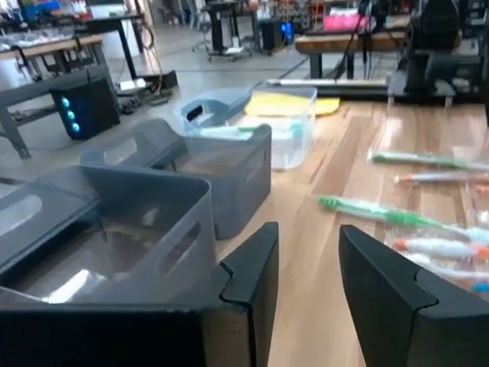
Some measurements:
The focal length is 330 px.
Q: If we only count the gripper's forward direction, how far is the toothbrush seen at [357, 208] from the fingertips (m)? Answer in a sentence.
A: The gripper's remaining advance to be level with the toothbrush seen at [357, 208] is 0.251 m.
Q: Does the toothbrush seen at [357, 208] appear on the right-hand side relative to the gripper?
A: Yes.
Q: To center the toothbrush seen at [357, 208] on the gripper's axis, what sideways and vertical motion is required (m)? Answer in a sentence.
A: Aligning the claw with the toothbrush seen at [357, 208] in gripper coordinates takes 0.078 m right and 0.097 m down.
